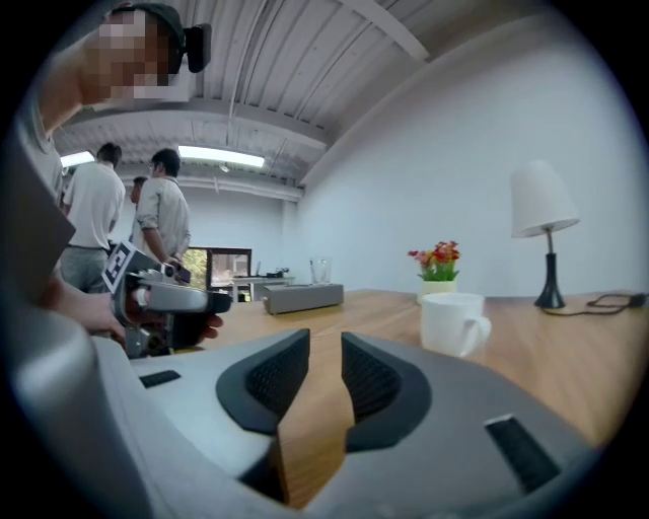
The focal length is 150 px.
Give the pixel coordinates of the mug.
(452, 322)
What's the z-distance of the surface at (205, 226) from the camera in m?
2.75
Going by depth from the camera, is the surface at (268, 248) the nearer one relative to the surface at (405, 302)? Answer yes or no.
No
